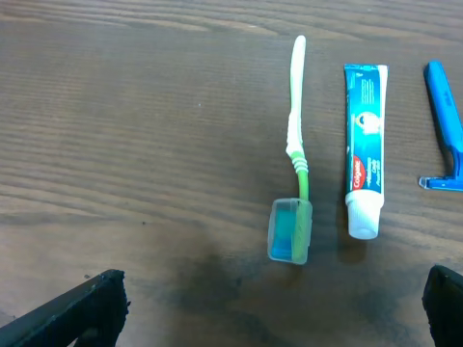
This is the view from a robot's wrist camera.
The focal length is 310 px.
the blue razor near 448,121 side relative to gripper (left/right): Right.
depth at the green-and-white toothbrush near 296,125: 22.3 cm.
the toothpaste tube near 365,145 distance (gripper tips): 12.9 cm.
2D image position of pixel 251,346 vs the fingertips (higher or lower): Lower.
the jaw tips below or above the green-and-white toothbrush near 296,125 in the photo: Below.
